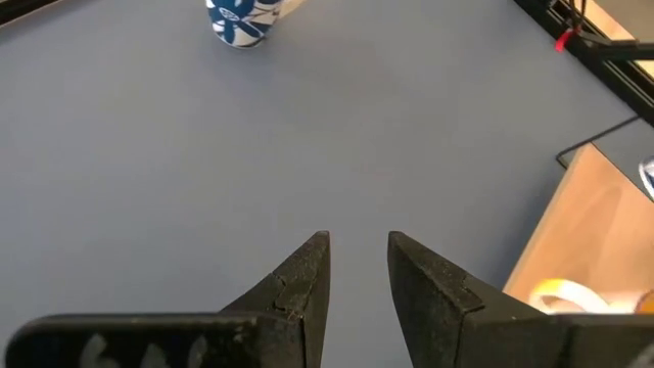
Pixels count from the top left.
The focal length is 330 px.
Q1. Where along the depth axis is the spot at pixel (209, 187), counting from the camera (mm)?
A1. 312 mm

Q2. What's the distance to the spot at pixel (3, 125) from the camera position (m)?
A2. 0.279 m

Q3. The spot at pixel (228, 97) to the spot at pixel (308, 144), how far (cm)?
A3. 9.7 cm

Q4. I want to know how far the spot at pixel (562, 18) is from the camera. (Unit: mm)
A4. 547 mm

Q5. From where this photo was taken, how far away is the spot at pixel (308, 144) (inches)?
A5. 14.0 in

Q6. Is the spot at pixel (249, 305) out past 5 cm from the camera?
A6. yes

